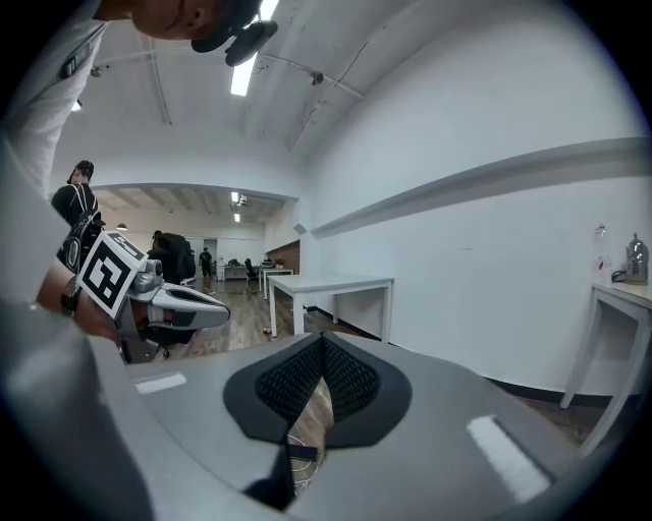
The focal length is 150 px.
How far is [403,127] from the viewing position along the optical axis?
1.065m

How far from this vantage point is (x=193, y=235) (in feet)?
16.875

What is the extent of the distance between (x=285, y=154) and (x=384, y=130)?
2.163 meters

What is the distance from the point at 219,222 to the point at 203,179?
14.231 ft

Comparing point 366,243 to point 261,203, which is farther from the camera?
point 261,203

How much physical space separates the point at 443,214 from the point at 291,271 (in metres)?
3.561

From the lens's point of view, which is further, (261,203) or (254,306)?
(261,203)

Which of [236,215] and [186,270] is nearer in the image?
[186,270]

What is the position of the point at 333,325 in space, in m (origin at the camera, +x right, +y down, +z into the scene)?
(0.112, 0.996, 2.151)

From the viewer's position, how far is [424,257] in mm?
1160

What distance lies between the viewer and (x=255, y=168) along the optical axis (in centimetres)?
240.4

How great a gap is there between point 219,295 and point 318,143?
14.640 feet

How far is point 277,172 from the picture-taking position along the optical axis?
2.611m

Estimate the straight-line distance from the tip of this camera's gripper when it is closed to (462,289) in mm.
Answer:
1270

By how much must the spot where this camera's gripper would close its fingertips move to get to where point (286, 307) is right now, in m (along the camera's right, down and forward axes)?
(-0.798, 0.973, 2.895)

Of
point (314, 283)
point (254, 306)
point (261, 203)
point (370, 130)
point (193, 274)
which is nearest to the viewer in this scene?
point (314, 283)

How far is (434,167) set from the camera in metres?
0.902

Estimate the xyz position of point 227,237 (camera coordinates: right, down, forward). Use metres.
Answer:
(-4.048, -0.837, 5.650)

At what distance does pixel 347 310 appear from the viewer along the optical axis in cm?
203.7

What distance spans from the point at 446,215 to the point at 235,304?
3.816 meters

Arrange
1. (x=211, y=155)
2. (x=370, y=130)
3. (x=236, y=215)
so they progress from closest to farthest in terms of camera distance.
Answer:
(x=370, y=130), (x=211, y=155), (x=236, y=215)

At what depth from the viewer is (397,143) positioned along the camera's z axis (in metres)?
1.153

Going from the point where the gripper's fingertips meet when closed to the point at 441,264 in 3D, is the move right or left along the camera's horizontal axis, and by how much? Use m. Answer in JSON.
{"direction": "right", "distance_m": 0.908}

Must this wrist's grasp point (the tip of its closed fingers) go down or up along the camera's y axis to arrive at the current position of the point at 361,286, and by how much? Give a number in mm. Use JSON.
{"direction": "down", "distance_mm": 181}

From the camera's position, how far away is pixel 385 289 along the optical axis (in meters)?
1.439

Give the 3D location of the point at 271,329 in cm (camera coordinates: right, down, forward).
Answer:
(-71.9, 94.3, 185.1)

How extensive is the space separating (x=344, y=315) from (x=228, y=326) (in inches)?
67.00
